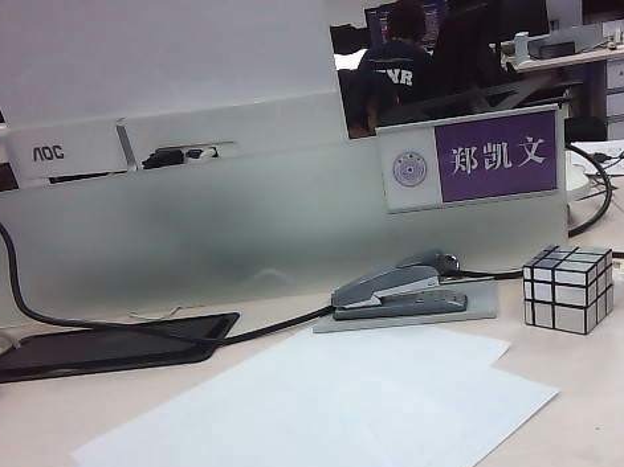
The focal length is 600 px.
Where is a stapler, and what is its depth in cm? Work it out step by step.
Location: (406, 287)
Edge pixels: (396, 264), (400, 315)
Apparent span = √((400 - 396)² + (315 - 264)²) = 51 px
Real span ≈ 5.1 cm
Depth = focal length · real span / apparent span = 600 · 5.1 / 51 = 60.0 cm
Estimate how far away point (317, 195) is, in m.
0.66
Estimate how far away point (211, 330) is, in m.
0.64
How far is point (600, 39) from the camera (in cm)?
379.2
